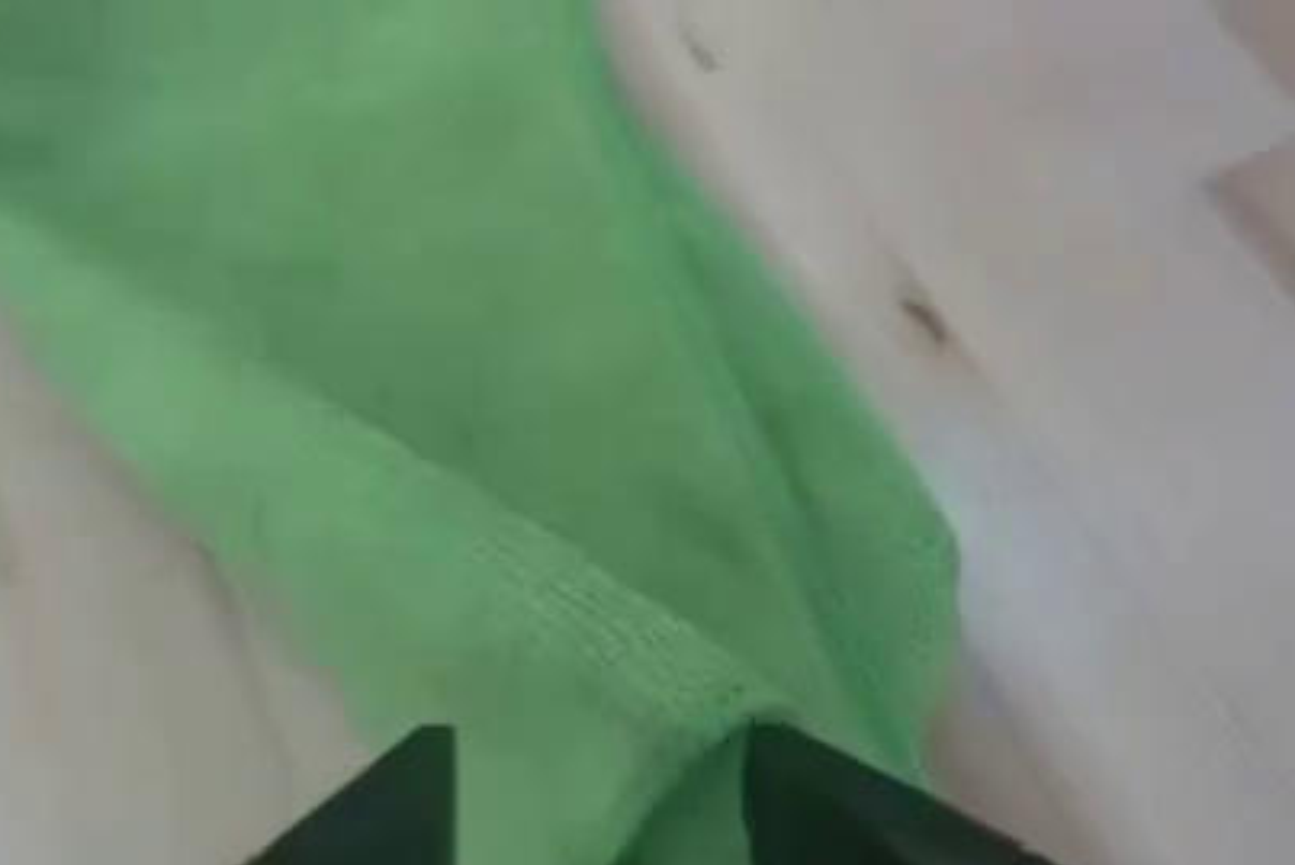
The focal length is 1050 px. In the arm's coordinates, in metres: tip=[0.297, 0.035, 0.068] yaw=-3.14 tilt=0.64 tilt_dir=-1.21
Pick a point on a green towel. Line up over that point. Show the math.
Green towel: pixel (438, 355)
Where the gripper would land: (677, 787)
Error right in the picture ≈ -0.043 m
Error up in the picture ≈ 0.083 m
Picture right, in the arm's axes = (cos(yaw), sin(yaw)) = (cos(-3.14), sin(-3.14)) = (-1.000, -0.002)
Picture up, in the arm's axes = (-sin(yaw), cos(yaw)) = (0.002, -1.000)
Move = error right × picture right + error up × picture up = -0.043 × (-1.000, -0.002) + 0.083 × (0.002, -1.000) = (0.043, -0.083) m
Target = tip + move = (0.297, 0.035) + (0.043, -0.083) = (0.340, -0.048) m
Length of the move = √(0.043² + (-0.083)²) = 0.093 m
Lined up to begin with (within 0.02 m)? 0.093 ≥ 0.02, so no
